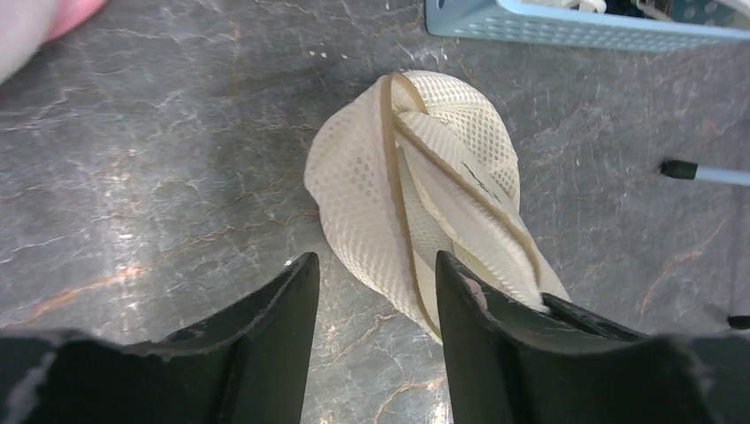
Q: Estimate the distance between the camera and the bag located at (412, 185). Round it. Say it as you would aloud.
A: eighteen centimetres
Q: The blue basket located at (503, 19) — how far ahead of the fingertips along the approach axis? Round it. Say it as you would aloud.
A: fourteen centimetres
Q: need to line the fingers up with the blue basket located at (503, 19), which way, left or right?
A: right
